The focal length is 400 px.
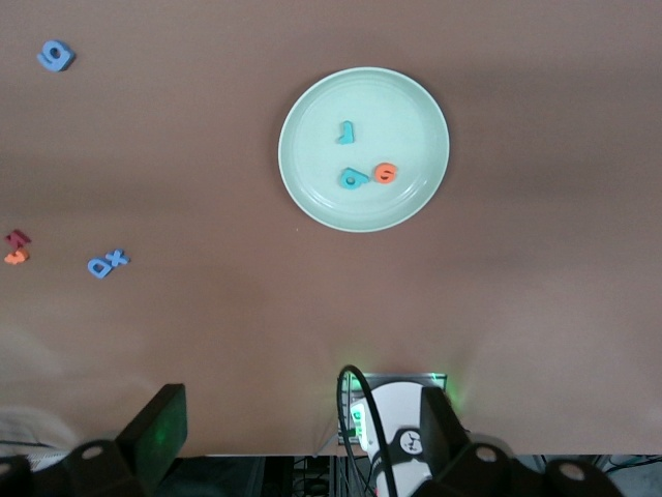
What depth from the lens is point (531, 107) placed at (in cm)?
45.7

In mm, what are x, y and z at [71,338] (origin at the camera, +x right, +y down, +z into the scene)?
(-442, 148, 669)

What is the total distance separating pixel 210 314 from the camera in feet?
2.089

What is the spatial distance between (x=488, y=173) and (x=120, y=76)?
447 mm

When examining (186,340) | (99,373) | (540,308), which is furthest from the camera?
(99,373)

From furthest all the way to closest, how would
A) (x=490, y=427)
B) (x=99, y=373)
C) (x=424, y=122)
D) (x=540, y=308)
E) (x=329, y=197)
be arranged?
1. (x=490, y=427)
2. (x=99, y=373)
3. (x=540, y=308)
4. (x=329, y=197)
5. (x=424, y=122)

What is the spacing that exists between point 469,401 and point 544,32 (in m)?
0.613

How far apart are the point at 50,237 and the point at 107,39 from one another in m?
0.295

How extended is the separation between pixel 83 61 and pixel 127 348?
456 mm

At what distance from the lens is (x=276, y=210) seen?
0.535 metres

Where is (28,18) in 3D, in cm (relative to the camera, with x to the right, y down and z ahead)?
(-31.6, -24.0, 41.3)

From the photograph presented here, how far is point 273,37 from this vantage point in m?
0.421

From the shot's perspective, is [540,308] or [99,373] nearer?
[540,308]

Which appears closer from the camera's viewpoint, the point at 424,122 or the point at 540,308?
the point at 424,122

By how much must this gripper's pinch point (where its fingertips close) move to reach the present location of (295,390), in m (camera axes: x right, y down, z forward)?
(-0.060, 0.200, 0.574)

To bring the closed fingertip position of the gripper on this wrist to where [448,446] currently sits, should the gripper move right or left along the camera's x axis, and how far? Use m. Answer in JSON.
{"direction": "right", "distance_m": 0.044}

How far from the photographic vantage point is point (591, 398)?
2.434ft

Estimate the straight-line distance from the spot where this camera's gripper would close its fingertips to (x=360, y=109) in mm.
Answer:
368

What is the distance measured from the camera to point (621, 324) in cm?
63.8

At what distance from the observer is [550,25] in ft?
1.351

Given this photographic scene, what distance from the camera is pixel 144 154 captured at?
1.618 feet

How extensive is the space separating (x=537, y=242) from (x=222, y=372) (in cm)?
55.5

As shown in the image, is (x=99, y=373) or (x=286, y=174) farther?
(x=99, y=373)

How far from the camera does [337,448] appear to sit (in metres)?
0.839

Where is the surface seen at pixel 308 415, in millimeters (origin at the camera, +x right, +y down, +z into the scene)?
(-49, 323, 780)

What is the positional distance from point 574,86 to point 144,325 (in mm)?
689

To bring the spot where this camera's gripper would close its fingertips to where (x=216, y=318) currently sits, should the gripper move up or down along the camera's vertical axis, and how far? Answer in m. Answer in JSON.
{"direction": "down", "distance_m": 0.050}
